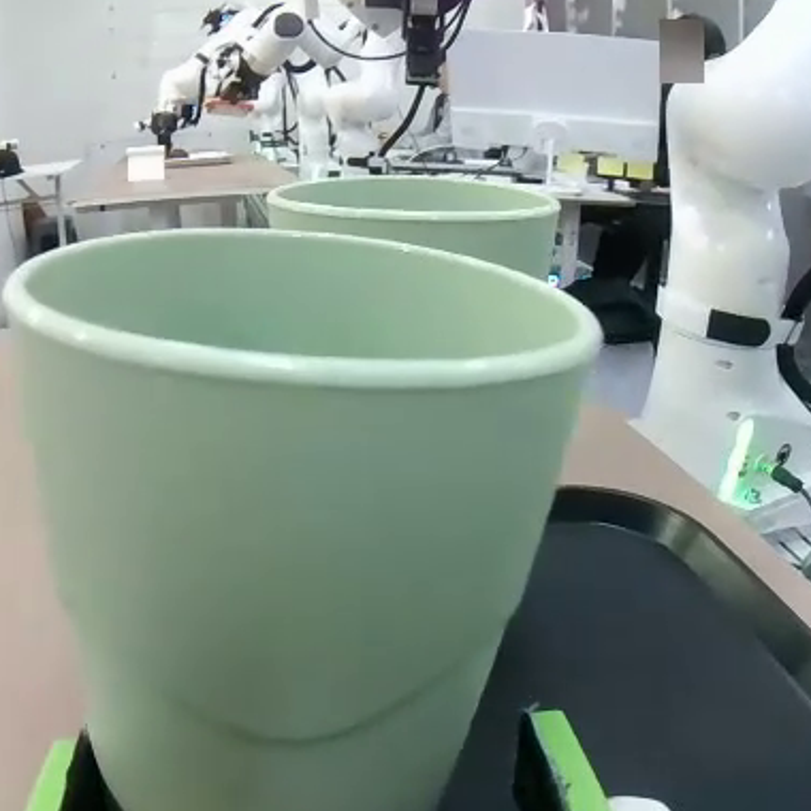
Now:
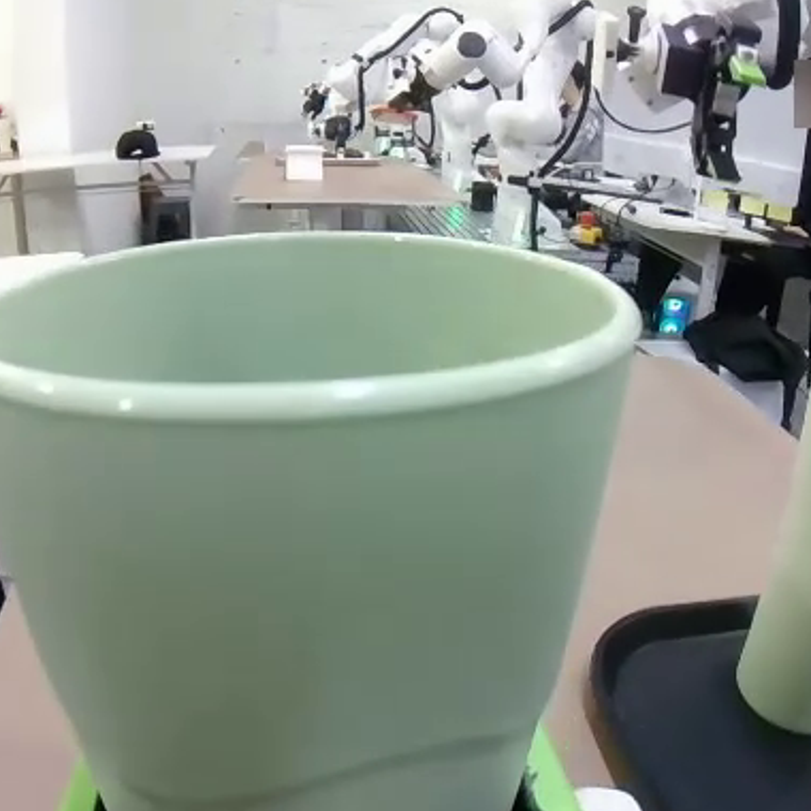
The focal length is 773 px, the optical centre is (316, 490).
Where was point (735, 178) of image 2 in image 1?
[437, 77]
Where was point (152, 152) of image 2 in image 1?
[15, 170]
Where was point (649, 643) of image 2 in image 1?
hidden
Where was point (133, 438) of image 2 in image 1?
moved
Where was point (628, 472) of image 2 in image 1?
hidden
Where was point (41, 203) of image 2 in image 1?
out of view
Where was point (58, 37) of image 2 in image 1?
out of view
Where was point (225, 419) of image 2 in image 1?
moved
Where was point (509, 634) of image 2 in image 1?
on the gripper
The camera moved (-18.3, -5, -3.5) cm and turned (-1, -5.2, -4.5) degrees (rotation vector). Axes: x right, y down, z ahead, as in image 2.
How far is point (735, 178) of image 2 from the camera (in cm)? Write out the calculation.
Match in image 1: (437, 77)
Lens distortion: too large to triangulate
Depth ≈ 53.3 cm
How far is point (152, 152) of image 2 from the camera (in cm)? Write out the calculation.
Match in image 1: (15, 170)
Lens distortion: too large to triangulate
Depth ≈ 279.5 cm
